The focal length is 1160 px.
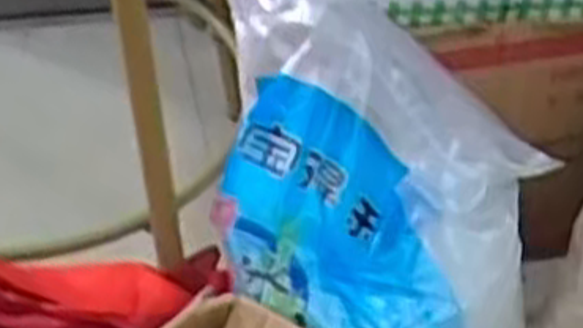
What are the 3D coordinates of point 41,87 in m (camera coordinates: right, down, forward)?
(-0.288, -0.088, 1.376)

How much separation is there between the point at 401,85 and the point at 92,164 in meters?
0.612

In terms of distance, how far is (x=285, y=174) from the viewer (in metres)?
0.864

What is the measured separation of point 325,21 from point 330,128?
80mm

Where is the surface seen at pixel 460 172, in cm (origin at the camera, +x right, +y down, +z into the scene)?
(12.8, 0.7, 87.3)

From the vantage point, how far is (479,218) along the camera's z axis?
87.3 centimetres

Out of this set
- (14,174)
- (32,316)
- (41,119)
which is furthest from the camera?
(41,119)

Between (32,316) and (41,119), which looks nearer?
(32,316)

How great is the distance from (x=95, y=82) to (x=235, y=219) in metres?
0.525

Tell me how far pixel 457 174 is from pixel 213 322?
0.213 m

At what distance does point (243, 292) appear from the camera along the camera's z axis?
2.783 feet

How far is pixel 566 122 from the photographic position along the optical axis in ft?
3.412

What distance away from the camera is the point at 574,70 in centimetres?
98.0

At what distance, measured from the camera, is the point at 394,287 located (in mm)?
843

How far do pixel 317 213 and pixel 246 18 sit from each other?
0.160m

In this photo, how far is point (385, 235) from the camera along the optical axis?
0.861 meters

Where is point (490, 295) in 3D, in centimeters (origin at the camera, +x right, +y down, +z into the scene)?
(14.9, 9.9, 86.0)

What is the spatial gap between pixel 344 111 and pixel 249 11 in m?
0.107

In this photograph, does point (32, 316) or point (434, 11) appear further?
point (434, 11)

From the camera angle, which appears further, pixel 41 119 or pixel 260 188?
pixel 41 119

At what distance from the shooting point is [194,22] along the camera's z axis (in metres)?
1.160

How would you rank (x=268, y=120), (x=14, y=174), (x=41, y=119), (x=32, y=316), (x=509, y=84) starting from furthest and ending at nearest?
(x=41, y=119), (x=14, y=174), (x=509, y=84), (x=268, y=120), (x=32, y=316)

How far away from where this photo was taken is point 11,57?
54.01 inches
